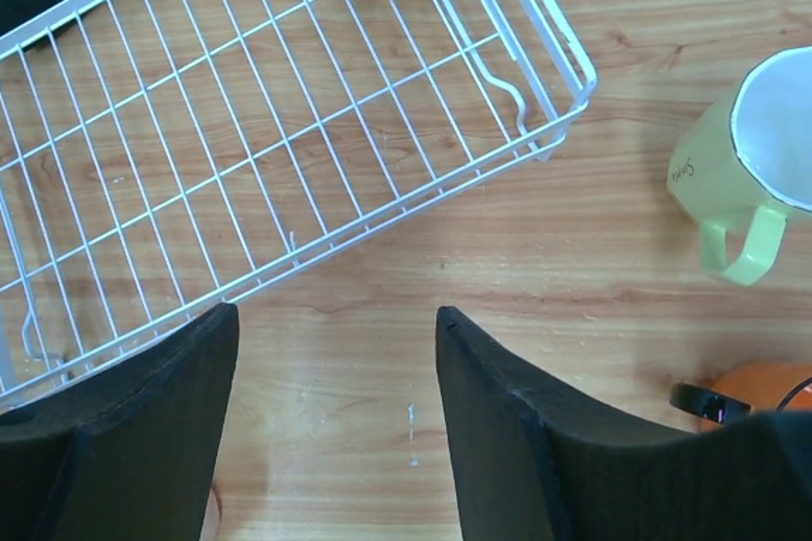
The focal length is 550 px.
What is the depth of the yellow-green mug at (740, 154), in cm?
27.0
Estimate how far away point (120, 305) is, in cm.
42.0
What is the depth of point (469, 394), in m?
0.105
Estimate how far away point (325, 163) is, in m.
0.410
